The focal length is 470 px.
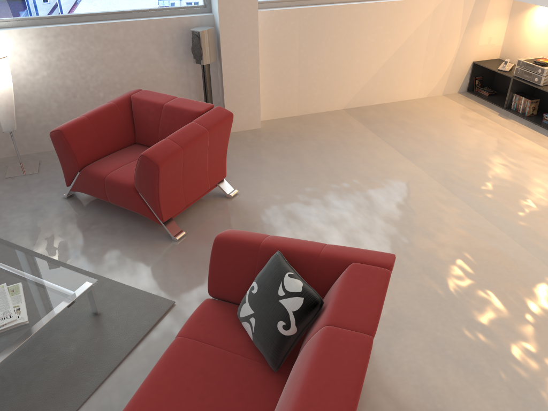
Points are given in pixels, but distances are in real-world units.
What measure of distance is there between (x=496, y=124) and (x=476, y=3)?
5.04 ft

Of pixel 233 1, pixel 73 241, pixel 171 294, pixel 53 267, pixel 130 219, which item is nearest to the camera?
pixel 53 267

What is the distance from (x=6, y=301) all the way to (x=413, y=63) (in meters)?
5.06

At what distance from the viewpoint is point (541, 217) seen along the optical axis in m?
3.78

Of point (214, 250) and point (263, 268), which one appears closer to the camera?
point (263, 268)

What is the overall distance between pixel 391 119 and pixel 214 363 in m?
4.13

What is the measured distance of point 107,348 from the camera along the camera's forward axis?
2.69 m

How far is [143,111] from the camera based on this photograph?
159 inches

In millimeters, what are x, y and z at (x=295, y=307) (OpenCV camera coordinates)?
(91, 439, 2045)

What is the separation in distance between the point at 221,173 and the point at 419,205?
1683 mm

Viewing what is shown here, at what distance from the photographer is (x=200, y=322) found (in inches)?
91.6

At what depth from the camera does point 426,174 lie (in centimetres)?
439

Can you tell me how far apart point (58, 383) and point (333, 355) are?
5.24 feet

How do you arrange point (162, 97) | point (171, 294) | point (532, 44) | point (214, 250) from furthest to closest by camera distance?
point (532, 44)
point (162, 97)
point (171, 294)
point (214, 250)

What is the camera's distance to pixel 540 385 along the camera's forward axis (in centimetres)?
247

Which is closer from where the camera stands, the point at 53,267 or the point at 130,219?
the point at 53,267

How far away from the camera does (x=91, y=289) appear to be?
9.18 ft

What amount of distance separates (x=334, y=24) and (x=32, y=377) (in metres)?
4.42

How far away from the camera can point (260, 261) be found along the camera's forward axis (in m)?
2.36

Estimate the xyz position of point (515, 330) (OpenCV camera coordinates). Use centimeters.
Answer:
(142, 74, 279)

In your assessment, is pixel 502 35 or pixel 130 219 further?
pixel 502 35

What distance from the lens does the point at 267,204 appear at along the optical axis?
3.99m

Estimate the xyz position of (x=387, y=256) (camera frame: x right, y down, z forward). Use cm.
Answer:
(54, 24, 224)
